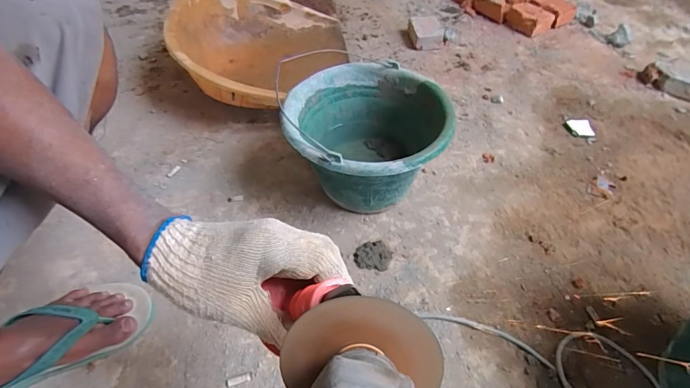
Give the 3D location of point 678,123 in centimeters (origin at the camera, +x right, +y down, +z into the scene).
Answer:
(70.5, -14.9, 81.8)

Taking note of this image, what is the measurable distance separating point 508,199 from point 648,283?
0.239m

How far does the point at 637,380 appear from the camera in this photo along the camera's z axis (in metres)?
0.502

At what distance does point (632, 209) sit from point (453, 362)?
44.3 cm

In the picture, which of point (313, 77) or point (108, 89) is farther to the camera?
point (313, 77)

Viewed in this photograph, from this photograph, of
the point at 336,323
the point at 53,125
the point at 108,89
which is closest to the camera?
the point at 336,323

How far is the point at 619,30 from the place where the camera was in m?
0.984

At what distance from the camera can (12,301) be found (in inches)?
21.97

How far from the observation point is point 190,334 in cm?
54.8

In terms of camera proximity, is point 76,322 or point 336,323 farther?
point 76,322

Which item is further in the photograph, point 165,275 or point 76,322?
point 76,322

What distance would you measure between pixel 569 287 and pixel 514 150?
0.293m

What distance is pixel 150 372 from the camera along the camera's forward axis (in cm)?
51.3

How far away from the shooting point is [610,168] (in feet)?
2.433

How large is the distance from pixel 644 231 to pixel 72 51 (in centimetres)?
83.1

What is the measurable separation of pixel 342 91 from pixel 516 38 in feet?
1.947

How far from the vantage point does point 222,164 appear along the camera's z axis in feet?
2.447

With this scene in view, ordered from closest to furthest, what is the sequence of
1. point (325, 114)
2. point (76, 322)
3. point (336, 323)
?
1. point (336, 323)
2. point (76, 322)
3. point (325, 114)

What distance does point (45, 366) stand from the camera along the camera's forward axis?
47.7cm

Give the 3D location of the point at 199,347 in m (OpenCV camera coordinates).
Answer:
(-0.202, 0.213, 0.537)

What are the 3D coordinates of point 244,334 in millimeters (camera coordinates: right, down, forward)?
(-143, 200, 552)

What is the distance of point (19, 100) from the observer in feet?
0.857

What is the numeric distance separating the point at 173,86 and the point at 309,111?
40.1 cm
